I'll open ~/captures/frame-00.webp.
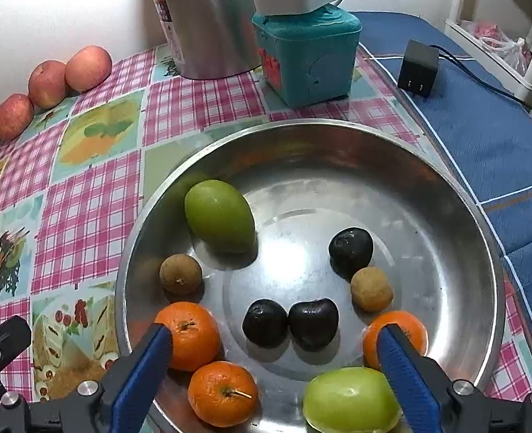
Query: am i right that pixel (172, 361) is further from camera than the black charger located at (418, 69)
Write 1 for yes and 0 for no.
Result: 0
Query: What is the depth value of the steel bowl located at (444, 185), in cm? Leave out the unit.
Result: 17.5
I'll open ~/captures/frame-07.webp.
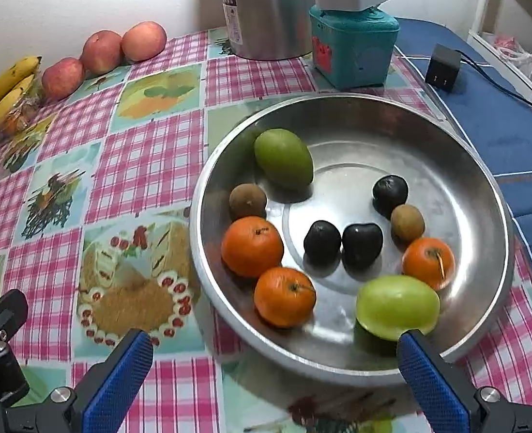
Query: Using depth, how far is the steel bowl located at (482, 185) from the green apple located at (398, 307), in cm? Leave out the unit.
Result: 13.5
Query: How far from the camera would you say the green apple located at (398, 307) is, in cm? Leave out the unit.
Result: 14.6
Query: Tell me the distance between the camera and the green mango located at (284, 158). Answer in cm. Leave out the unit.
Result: 21.8
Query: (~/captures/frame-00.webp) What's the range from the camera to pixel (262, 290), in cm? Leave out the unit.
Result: 18.5
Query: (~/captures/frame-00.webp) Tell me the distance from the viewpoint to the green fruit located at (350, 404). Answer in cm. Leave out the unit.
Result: 11.3
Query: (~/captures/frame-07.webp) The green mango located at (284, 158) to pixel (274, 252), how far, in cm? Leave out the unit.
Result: 7.5
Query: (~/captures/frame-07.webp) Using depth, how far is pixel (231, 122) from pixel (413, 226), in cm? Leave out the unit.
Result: 19.9
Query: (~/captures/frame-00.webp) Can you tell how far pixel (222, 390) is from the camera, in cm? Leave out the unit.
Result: 12.7
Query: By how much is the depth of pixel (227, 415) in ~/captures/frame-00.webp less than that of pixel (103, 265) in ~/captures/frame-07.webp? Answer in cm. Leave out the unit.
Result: 9.8
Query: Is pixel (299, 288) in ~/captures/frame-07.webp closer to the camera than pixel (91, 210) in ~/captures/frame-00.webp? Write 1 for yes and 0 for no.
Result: 1
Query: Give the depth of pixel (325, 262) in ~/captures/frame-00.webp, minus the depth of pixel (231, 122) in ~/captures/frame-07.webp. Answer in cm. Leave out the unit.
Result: -10.2
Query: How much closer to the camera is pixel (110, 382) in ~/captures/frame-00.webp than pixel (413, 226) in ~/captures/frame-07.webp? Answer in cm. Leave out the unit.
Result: 12.2
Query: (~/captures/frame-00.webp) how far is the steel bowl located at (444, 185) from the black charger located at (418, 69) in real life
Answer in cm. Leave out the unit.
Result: 15.4
